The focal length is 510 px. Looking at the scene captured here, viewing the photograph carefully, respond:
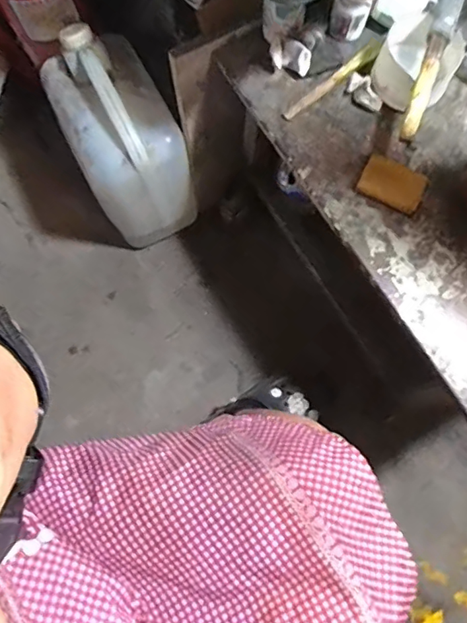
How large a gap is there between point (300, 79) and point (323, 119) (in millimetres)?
59

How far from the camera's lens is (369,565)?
1.376ft

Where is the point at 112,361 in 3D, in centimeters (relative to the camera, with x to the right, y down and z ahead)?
(-21.6, 8.8, 91.9)

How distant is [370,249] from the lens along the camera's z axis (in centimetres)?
56.4

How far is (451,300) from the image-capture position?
55.0cm

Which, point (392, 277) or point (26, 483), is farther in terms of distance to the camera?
point (392, 277)

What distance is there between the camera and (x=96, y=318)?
3.071ft

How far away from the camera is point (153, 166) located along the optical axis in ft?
2.372

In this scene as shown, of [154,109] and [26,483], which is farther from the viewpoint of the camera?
[154,109]

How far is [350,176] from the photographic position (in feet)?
1.916

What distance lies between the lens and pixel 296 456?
1.471 feet

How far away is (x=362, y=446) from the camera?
86.6 cm

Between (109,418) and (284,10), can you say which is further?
(109,418)

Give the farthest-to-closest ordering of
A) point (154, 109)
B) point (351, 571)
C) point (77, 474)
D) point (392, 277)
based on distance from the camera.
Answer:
point (154, 109)
point (392, 277)
point (77, 474)
point (351, 571)

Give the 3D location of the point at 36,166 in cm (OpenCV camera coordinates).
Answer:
(-37.1, -27.3, 96.0)

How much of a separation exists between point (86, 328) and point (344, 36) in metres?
0.629

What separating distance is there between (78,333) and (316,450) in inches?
23.43

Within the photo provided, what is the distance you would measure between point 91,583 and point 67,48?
2.110 ft

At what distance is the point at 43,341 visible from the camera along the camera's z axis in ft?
2.975

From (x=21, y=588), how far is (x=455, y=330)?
46.5cm

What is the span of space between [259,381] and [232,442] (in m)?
0.408

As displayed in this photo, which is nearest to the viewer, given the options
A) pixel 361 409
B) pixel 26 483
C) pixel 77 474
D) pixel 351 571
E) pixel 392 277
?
pixel 26 483

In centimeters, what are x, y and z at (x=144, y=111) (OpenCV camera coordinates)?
(-13.0, -29.1, 73.6)
